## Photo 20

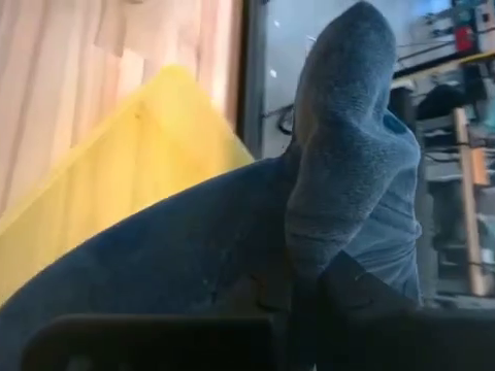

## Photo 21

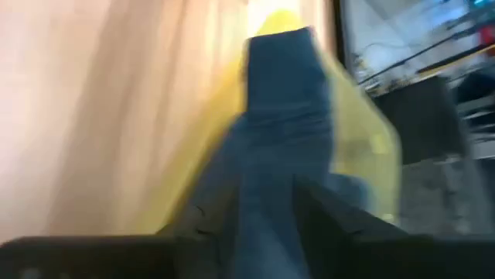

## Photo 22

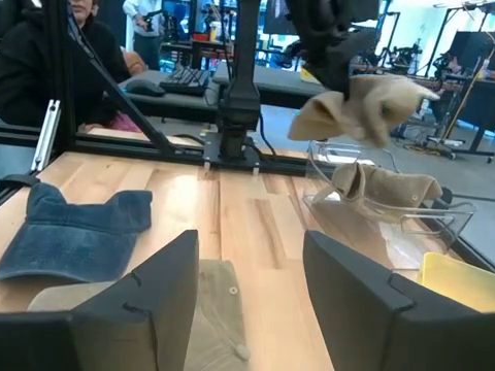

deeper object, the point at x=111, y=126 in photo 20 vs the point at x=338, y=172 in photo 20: the point at x=111, y=126 in photo 20
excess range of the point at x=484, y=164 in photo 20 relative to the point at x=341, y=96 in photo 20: 230.4 cm
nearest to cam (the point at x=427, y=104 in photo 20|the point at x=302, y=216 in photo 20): the point at x=302, y=216 in photo 20
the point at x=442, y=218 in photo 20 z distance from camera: 271.6 cm
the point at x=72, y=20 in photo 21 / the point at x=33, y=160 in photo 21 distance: 9.3 cm
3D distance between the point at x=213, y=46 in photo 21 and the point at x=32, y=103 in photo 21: 14.1 cm
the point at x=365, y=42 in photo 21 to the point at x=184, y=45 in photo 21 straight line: 278.1 cm
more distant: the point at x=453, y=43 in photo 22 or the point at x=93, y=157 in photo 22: the point at x=453, y=43 in photo 22
